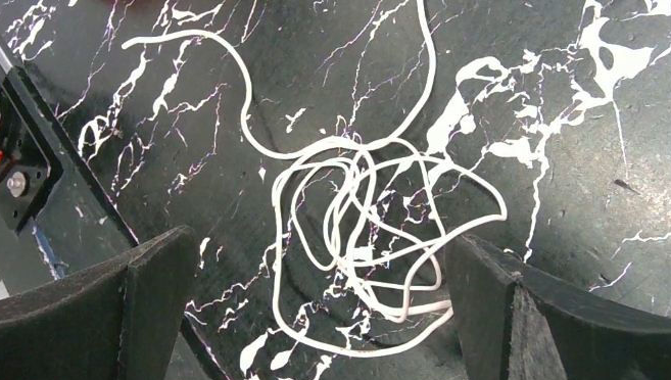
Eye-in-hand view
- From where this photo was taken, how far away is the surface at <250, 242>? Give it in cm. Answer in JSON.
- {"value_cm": 24.7}
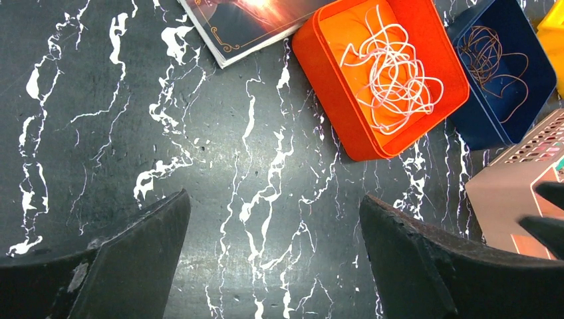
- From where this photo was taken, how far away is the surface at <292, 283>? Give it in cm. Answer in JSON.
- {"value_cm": 32.9}
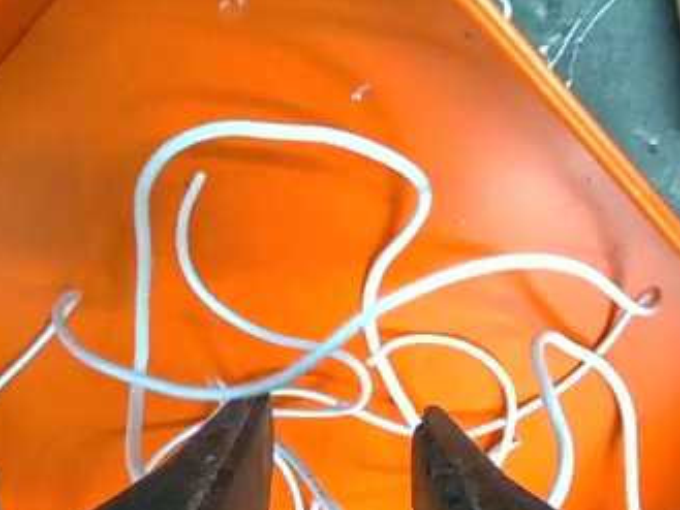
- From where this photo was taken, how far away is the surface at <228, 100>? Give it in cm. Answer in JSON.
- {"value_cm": 17.7}
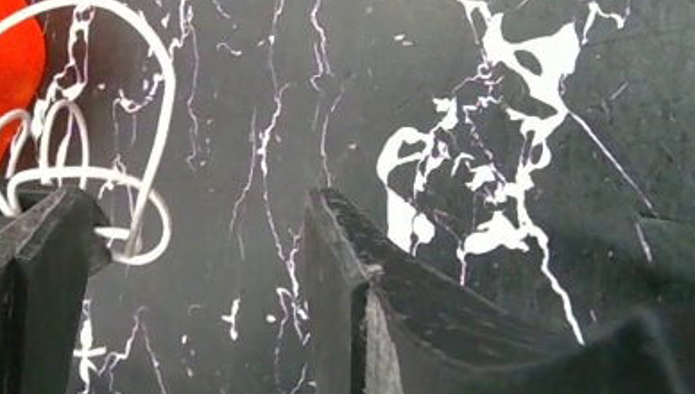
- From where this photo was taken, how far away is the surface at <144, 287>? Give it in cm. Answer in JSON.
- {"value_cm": 33.2}
